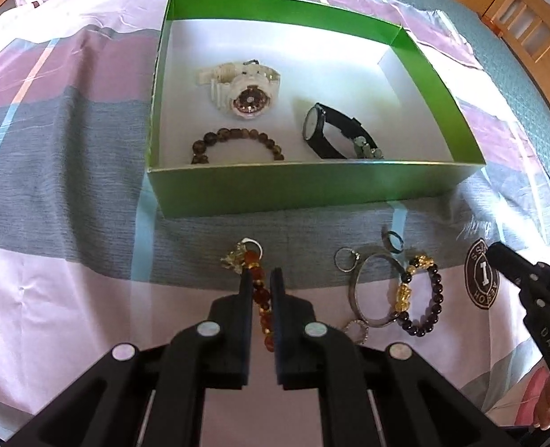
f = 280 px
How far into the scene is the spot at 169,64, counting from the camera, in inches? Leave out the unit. 8.9
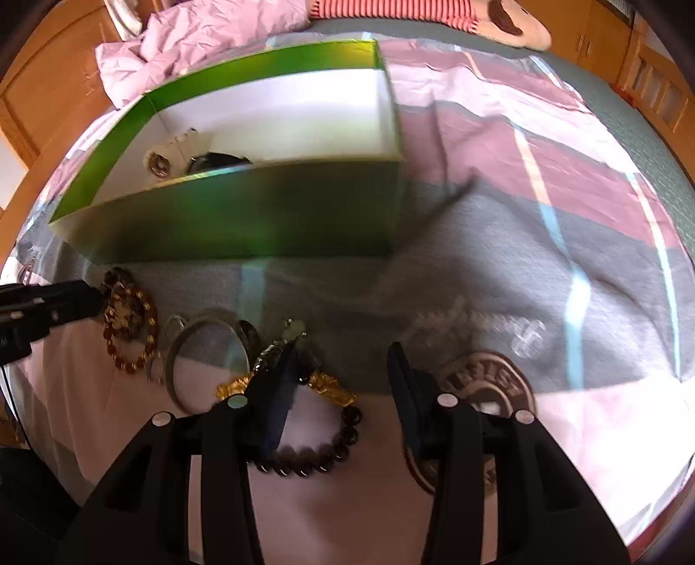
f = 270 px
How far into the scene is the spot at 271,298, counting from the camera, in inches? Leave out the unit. 5.8
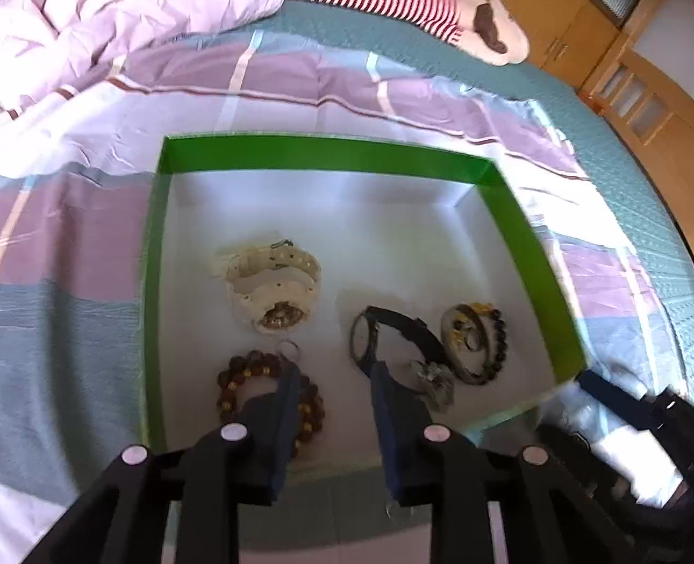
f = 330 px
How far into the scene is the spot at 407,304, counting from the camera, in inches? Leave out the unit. 10.2
